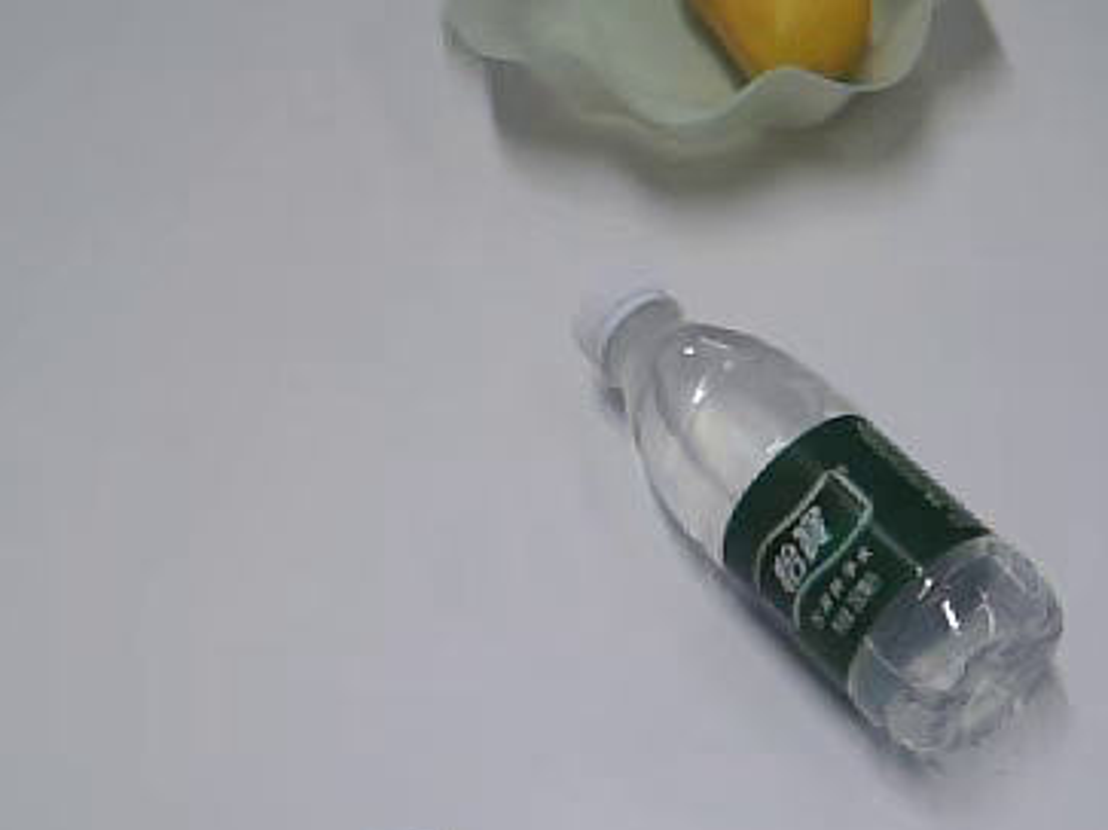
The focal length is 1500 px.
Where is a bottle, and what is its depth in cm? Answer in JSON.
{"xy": [929, 620], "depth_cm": 37.6}
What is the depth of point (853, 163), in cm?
54.3
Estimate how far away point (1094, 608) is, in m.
0.43
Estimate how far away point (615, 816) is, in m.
0.40
